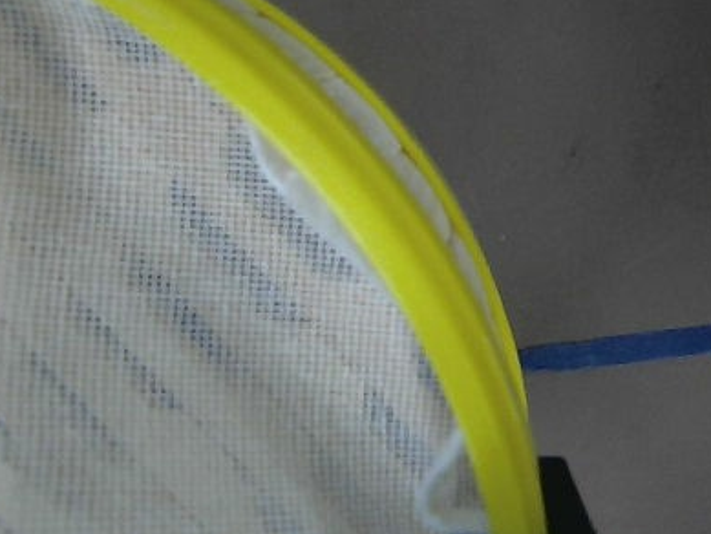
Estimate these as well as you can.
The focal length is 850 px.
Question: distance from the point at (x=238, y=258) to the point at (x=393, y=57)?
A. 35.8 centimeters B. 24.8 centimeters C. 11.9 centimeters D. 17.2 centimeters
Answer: C

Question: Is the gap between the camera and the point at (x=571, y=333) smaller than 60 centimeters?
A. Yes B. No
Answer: A

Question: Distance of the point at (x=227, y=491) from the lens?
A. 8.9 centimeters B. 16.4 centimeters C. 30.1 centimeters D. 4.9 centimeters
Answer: B

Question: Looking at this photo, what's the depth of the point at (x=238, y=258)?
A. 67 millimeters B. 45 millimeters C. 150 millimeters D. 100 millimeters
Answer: C

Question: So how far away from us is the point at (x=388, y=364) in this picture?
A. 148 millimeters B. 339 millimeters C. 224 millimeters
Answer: A

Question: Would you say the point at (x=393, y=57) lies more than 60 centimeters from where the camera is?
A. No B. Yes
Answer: A

